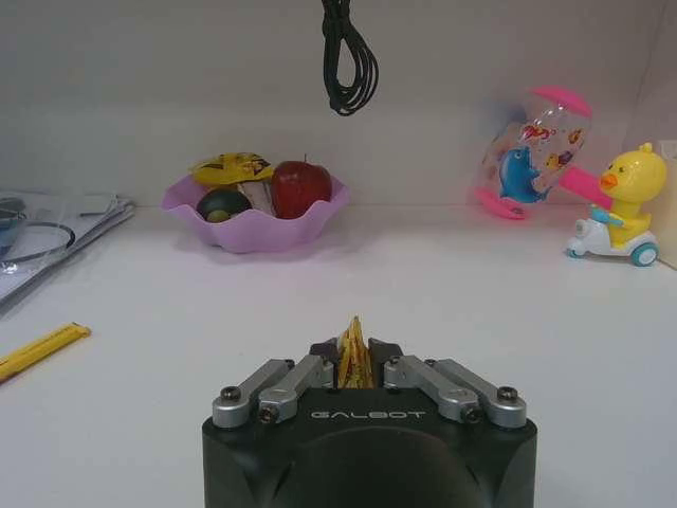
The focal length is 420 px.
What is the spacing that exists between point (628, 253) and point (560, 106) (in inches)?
7.72

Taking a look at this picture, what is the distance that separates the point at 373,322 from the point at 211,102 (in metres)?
0.39

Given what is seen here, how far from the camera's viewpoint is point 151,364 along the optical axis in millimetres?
286

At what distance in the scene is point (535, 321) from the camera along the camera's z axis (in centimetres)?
34.2

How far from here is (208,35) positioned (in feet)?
1.71

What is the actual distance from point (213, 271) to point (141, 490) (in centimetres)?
24.0

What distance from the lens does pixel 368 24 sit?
20.78 inches

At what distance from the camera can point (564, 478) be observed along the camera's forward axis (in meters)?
0.21

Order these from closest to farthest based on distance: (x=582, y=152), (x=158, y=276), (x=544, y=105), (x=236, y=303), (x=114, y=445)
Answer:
(x=114, y=445)
(x=236, y=303)
(x=158, y=276)
(x=544, y=105)
(x=582, y=152)

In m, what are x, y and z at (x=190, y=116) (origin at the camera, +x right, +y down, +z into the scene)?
(-0.193, -0.192, 0.560)

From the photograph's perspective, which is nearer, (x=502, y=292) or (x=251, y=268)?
(x=502, y=292)

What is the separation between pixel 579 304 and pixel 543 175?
0.713 ft

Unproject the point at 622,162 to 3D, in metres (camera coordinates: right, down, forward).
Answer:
(0.296, -0.098, 0.418)

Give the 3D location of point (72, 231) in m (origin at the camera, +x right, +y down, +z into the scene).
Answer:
(-0.274, -0.028, 0.433)

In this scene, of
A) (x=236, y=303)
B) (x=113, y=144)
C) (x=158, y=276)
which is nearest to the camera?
(x=236, y=303)

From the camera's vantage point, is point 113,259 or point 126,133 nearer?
point 113,259

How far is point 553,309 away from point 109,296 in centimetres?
39.3

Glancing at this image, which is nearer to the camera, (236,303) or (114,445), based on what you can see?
(114,445)

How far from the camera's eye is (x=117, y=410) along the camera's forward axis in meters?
0.25

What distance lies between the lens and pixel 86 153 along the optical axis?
569 millimetres

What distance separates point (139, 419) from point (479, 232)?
1.417ft

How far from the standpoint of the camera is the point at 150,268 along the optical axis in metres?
0.42

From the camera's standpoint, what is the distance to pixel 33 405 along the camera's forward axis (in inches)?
9.82
